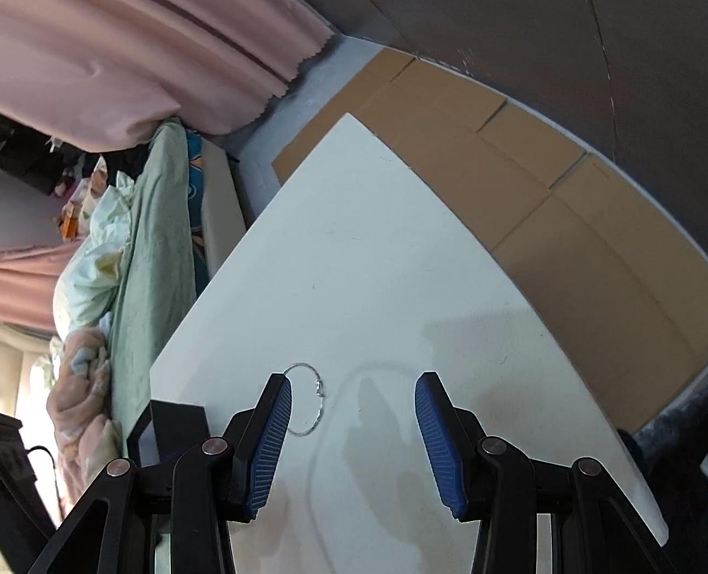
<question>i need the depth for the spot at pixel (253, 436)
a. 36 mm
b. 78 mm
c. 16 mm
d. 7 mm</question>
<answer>b. 78 mm</answer>
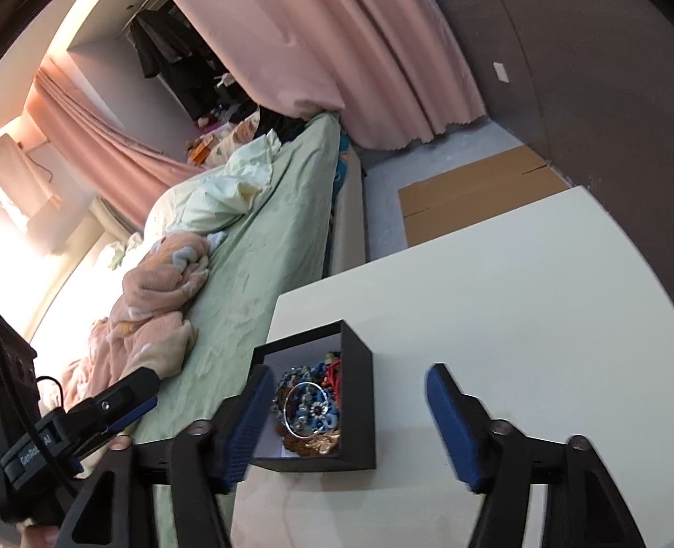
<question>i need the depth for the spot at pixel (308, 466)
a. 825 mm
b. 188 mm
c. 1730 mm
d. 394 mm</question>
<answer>b. 188 mm</answer>
